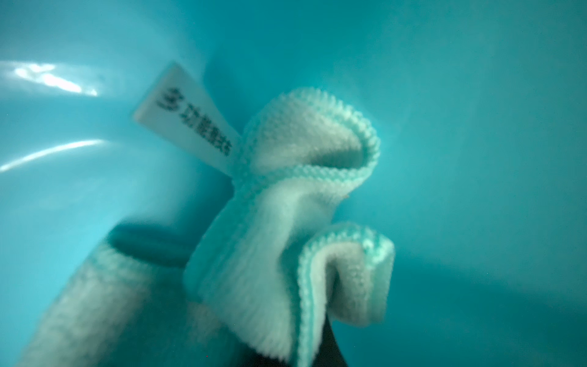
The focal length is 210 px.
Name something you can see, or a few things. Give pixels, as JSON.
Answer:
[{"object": "cloth", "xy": [279, 228]}]

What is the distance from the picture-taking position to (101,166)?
6.3 cm

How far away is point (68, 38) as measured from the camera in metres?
0.05

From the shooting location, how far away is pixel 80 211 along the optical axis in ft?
0.21

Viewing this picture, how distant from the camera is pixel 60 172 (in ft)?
0.20

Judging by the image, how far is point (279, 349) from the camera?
6.1cm

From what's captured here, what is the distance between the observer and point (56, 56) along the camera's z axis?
5.0 centimetres

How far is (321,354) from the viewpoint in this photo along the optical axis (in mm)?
60
